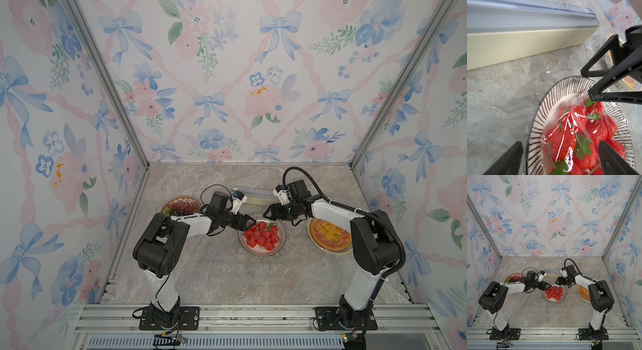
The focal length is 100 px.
Q: How much further along its pointing direction must the tool tip go to reach the level of the long cream wrap box at column 499, row 45?
A) 3.5 cm B) 6.0 cm C) 16.8 cm D) 10.0 cm
A: B
Q: Horizontal and vertical move so the jaws point at the long cream wrap box at column 499, row 45?
A) left: 7.1 cm, down: 7.9 cm B) left: 7.1 cm, up: 7.9 cm C) right: 7.1 cm, down: 7.9 cm D) right: 7.1 cm, up: 7.9 cm
A: B
